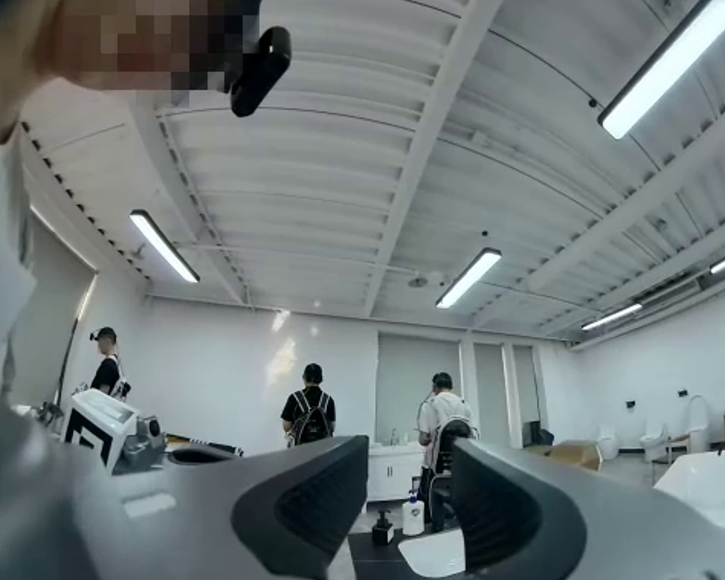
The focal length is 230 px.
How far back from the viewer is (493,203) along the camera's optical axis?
69.52 inches

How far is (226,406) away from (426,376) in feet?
10.528

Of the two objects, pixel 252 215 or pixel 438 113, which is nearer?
pixel 438 113

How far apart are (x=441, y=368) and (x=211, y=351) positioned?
385.9 cm

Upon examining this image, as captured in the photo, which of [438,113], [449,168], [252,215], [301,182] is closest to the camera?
[438,113]

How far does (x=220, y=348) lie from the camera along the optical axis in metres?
3.454

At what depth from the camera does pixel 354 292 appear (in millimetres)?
3485

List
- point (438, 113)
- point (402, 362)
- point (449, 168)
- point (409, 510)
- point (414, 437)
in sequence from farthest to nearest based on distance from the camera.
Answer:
point (402, 362) > point (414, 437) > point (449, 168) > point (438, 113) > point (409, 510)

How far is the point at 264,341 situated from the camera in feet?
11.744

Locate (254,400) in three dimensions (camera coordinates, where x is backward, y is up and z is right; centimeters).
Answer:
(-311.7, -156.4, -166.1)

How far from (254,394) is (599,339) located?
6.391m

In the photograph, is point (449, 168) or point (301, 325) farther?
point (301, 325)

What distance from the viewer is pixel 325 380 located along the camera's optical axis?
10.952 feet

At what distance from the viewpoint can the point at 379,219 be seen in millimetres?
2165

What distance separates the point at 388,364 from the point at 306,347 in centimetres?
135.6

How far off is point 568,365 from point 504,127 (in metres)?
5.240

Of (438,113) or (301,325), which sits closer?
(438,113)

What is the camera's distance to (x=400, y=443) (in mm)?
2952

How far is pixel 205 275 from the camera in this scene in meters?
3.307

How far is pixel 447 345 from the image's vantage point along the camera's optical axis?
155.04 inches

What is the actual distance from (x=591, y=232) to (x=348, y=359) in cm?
357.2

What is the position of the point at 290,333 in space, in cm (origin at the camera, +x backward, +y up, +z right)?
(-367.2, -67.1, -116.1)

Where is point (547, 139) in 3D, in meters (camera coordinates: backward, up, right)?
(-1.160, 1.105, 1.187)
